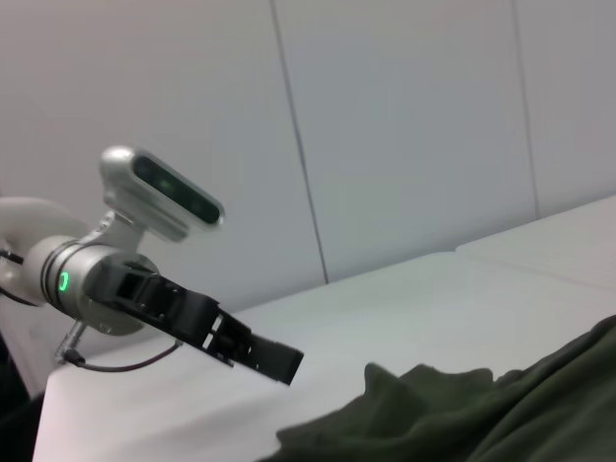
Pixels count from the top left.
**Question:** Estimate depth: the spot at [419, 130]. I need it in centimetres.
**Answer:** The spot at [419, 130] sits about 93.8 cm away.

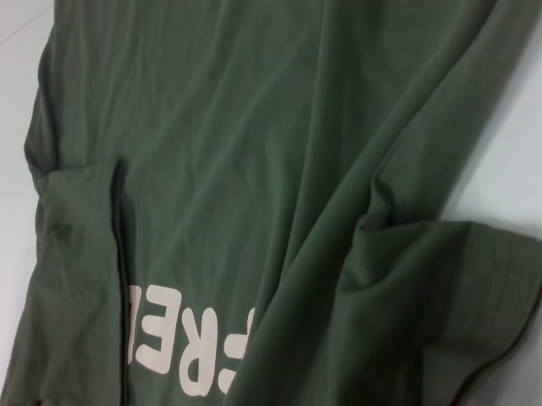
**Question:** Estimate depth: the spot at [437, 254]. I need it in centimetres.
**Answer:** The spot at [437, 254] sits about 20.4 cm away.

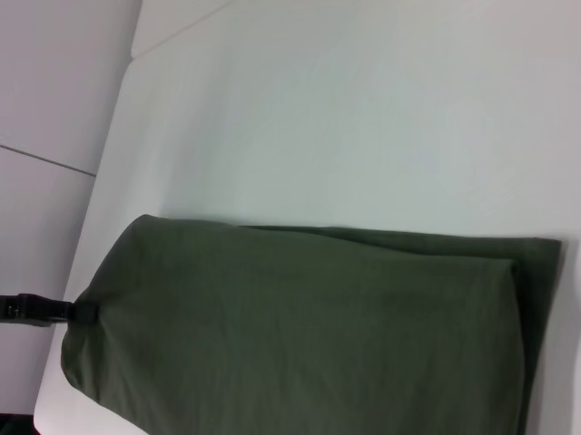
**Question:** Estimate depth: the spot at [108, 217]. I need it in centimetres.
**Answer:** The spot at [108, 217] sits about 82.5 cm away.

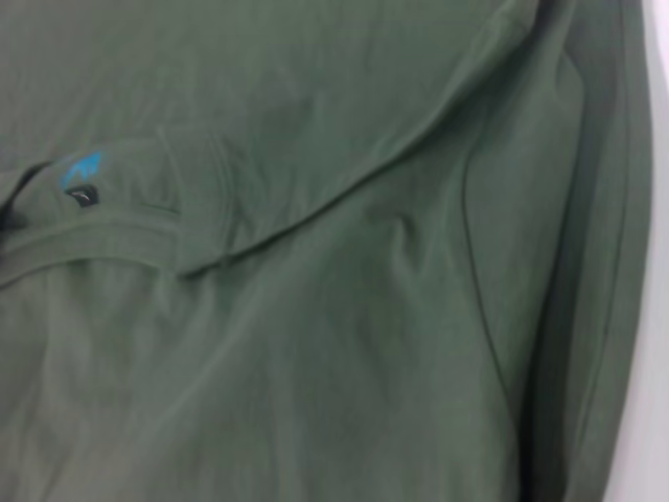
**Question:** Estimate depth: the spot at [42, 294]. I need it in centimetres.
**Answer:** The spot at [42, 294] sits about 34.8 cm away.

